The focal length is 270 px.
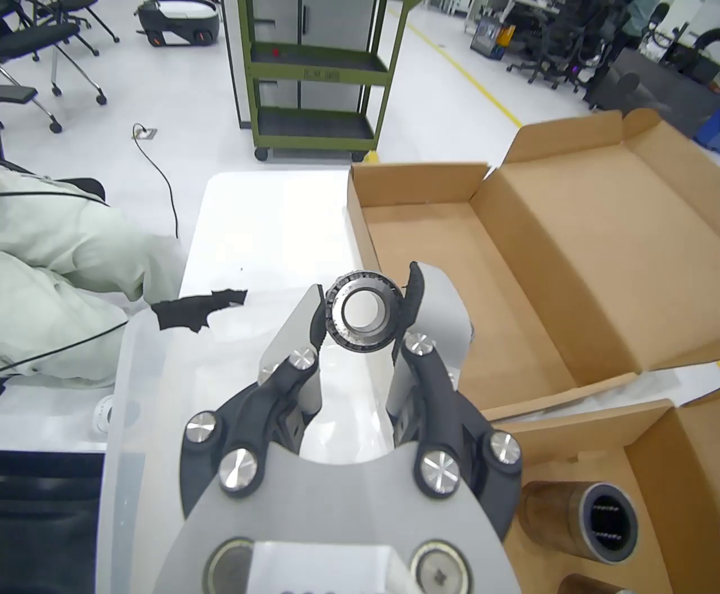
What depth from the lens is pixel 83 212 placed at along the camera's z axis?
456 mm

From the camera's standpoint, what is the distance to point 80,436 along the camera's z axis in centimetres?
39.4

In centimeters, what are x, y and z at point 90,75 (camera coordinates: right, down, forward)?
(-199.6, -163.1, 187.5)

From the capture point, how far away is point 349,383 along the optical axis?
0.264 meters

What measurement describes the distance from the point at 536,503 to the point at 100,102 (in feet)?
8.710

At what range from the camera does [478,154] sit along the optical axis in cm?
168.4

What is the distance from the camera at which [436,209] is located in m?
0.411

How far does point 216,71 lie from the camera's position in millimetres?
2038

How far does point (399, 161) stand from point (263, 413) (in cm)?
166.8

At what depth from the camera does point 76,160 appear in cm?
129.8

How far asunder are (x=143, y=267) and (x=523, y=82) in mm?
3766

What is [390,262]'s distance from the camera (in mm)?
348

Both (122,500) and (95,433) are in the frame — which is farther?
(95,433)

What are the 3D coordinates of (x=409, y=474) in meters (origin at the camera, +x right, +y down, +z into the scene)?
(0.013, 0.041, 0.057)

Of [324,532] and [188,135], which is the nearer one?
[324,532]

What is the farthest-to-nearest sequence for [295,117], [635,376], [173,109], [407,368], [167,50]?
[167,50]
[173,109]
[295,117]
[635,376]
[407,368]

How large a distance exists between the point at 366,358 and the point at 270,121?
1.516 m

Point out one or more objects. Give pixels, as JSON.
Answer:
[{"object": "ribbed steel tapered bearing", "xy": [365, 316]}]
